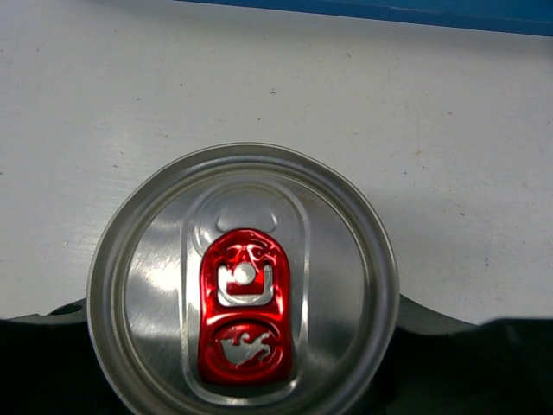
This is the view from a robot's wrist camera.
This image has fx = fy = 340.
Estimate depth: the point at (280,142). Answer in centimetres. Approximately 21.7 cm.
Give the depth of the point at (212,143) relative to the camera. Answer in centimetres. It's roughly 21.2 cm from the lens.
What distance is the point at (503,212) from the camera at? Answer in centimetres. Depth: 21.4 cm.
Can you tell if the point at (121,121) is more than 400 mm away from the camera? No
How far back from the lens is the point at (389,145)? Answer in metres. The depth is 0.223 m.
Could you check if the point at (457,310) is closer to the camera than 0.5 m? Yes
